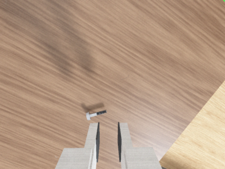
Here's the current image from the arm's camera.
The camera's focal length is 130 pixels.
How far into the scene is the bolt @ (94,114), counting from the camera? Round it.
~15 cm

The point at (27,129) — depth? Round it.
~16 cm

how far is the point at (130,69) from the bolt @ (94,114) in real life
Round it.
~7 cm

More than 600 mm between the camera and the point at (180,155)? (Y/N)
Y

